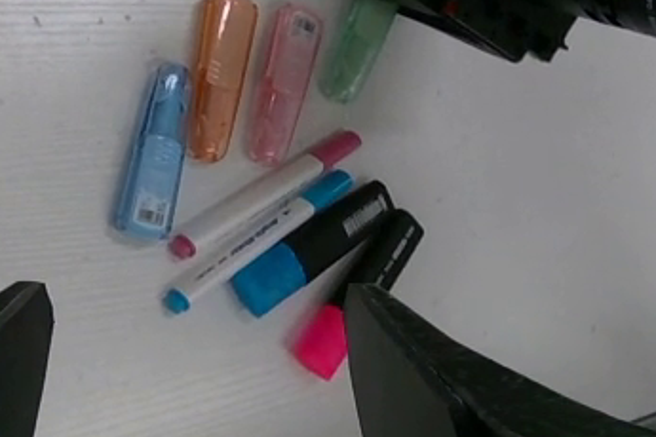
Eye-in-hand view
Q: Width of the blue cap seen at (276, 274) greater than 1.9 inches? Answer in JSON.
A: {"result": false}
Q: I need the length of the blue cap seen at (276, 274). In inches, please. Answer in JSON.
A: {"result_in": 1.4}
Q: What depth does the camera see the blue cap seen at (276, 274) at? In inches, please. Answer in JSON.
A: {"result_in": 14.8}
